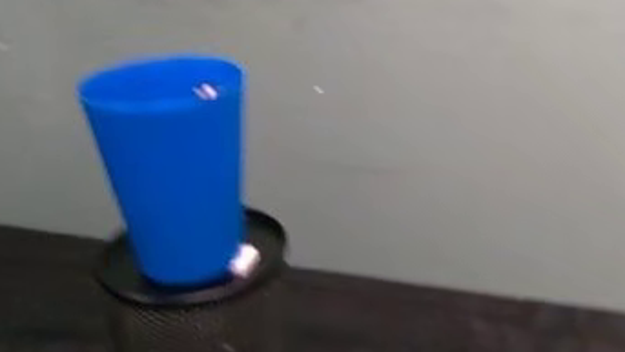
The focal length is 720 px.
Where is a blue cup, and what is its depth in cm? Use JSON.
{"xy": [164, 117], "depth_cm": 25.7}
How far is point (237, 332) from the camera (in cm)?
30.4
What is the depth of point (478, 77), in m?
0.736
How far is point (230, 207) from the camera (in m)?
0.299
